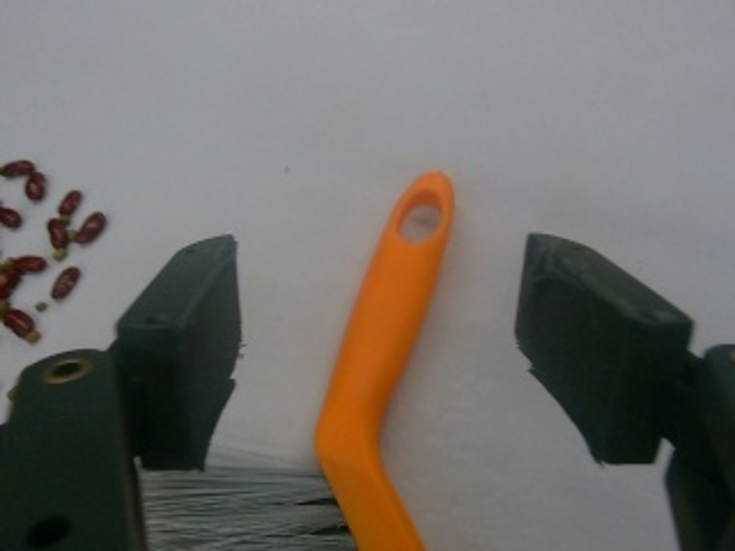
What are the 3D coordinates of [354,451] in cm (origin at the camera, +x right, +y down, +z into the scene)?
(-0.4, 5.1, 14.3)

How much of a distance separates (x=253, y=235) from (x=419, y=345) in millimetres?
81

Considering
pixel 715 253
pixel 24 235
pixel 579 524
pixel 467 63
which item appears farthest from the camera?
pixel 467 63

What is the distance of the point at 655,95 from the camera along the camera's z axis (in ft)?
0.745

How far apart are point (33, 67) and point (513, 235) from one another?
0.276 meters

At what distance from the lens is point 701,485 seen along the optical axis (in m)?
0.069

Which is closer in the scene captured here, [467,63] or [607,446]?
[607,446]

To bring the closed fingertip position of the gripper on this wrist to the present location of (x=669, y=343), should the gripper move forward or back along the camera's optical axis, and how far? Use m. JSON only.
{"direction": "back", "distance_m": 0.039}

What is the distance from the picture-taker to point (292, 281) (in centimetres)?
19.1

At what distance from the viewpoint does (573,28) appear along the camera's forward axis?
25.4cm

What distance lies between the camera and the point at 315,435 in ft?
0.489

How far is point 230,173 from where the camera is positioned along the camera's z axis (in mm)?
221

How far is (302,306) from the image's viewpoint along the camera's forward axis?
18.5cm

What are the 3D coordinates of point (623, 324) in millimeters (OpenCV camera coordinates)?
(38, 7, 75)

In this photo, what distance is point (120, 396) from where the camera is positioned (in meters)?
0.066

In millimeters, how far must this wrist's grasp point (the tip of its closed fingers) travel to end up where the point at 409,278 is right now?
59

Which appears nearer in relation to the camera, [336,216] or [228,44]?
[336,216]

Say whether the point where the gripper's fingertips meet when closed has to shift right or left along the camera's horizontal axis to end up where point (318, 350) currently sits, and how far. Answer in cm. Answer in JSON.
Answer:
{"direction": "left", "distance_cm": 2.1}

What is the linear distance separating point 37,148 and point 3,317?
9.6cm

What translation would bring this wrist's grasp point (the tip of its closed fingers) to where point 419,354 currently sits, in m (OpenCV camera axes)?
(0.014, 0.019, 0.061)

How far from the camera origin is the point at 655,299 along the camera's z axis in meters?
0.079

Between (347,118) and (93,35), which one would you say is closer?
(347,118)

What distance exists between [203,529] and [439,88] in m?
0.208

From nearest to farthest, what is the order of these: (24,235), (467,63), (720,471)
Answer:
(720,471) → (24,235) → (467,63)

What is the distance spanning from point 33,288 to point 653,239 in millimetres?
244

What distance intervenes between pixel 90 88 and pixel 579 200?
24.9 centimetres

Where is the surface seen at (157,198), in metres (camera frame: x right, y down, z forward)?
(-0.093, -0.034, 0.216)
